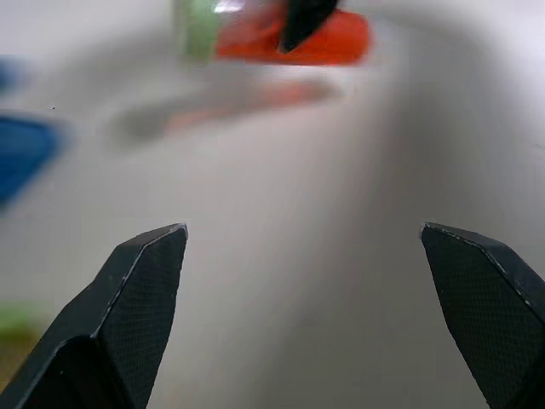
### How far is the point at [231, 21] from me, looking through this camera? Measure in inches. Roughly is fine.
Roughly 7in

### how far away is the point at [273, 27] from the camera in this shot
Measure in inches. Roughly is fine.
Roughly 7in

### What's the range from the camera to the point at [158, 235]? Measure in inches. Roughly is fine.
Roughly 3in

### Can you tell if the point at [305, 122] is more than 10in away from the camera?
No

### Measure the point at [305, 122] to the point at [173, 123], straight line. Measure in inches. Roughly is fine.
Roughly 3in

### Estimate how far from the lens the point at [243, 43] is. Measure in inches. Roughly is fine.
Roughly 7in

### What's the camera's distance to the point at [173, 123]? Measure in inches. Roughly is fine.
Roughly 8in

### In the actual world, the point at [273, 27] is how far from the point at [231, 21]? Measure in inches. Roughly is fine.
Roughly 1in

